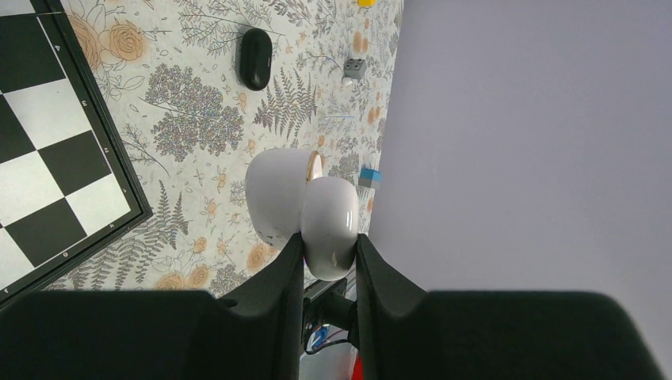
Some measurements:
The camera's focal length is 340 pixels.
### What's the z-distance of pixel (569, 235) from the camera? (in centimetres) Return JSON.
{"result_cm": 78.9}

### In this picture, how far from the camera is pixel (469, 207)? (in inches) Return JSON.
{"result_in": 34.6}

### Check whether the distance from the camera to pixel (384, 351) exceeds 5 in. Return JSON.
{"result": false}

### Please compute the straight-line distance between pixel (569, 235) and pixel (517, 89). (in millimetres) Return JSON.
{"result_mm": 364}

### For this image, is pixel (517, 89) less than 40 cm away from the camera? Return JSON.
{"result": false}

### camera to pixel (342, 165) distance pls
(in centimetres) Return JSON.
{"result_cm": 69.7}

